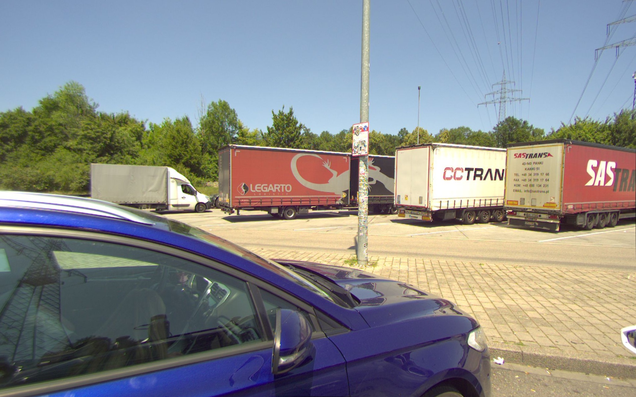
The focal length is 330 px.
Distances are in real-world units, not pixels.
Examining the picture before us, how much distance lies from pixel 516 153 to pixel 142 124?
46.0 m

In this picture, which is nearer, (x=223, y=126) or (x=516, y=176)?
(x=516, y=176)

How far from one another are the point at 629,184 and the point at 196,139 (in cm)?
4432

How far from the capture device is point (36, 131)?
38.8 meters

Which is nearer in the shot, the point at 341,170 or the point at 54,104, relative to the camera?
the point at 341,170

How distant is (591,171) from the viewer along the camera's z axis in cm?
1575

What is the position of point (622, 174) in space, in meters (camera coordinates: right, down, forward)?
(16.23, -1.37, 17.49)

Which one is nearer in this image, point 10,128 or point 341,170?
point 341,170

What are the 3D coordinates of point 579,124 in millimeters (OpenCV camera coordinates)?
(29942, -8460, 37648)

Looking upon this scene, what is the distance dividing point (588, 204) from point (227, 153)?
18144 millimetres

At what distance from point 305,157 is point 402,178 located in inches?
230

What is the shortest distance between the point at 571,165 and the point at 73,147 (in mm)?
45246

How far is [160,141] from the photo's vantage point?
133ft

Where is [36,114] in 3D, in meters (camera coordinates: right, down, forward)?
(-36.46, -10.65, 41.95)

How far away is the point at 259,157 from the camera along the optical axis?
18.0 meters

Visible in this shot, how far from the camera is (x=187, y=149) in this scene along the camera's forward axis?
36.5 m

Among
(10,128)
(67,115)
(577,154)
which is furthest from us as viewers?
(67,115)

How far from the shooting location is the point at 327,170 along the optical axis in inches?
799

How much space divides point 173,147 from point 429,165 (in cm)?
3011

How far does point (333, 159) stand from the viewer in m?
20.5

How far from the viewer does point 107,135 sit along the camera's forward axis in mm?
36437

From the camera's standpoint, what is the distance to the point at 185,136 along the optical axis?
37.7 meters

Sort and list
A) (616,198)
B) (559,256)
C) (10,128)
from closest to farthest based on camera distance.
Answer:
(559,256) < (616,198) < (10,128)
